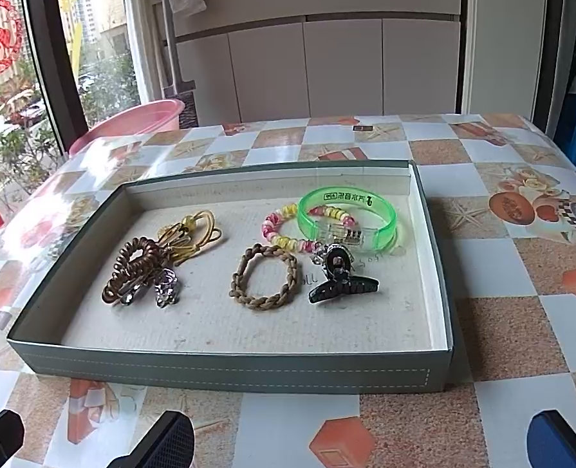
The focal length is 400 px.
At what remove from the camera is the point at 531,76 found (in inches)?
45.79

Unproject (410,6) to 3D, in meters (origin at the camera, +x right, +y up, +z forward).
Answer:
(0.395, 0.850, 1.228)

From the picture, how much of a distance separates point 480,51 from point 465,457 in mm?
1390

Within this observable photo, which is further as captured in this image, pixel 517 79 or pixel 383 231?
pixel 517 79

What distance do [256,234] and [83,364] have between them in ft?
0.558

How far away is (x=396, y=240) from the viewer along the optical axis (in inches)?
11.58

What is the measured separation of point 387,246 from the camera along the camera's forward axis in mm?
288

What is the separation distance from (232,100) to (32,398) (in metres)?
1.498

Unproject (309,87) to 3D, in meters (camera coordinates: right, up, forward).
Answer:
(0.065, 0.582, 1.499)

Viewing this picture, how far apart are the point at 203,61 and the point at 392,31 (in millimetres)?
727

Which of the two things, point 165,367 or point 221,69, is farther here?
point 221,69

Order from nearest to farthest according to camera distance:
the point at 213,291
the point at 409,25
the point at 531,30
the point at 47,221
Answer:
the point at 213,291 → the point at 47,221 → the point at 531,30 → the point at 409,25

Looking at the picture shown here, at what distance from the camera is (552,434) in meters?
0.068

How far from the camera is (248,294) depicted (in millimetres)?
267

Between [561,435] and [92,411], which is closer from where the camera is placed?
[561,435]

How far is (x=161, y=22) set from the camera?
1.392 meters

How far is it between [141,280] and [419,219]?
0.216 m

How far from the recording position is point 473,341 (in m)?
0.210

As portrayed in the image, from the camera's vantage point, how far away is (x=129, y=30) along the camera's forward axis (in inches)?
55.13

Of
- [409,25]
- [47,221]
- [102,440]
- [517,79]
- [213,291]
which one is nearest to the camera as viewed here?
[102,440]

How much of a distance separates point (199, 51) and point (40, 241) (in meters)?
1.288

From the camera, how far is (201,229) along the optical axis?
34.4cm

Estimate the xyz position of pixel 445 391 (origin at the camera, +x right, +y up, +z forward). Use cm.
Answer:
(8.3, -8.3, 18.7)
